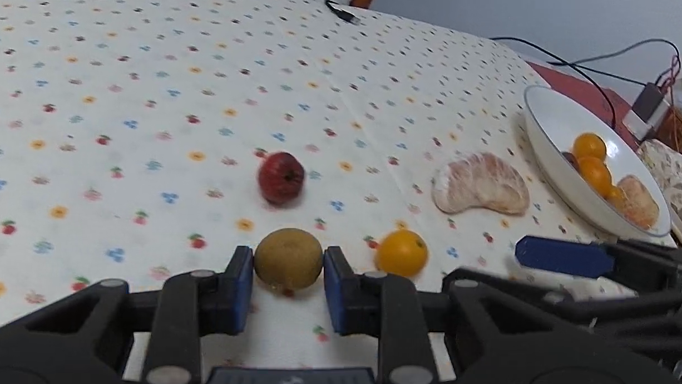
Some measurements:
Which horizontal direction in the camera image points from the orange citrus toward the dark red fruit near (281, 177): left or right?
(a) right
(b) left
(b) left
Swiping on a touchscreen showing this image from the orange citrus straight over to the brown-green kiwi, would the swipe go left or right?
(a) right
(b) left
(b) left
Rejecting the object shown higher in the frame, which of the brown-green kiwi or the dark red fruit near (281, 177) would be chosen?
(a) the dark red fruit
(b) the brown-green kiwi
(b) the brown-green kiwi
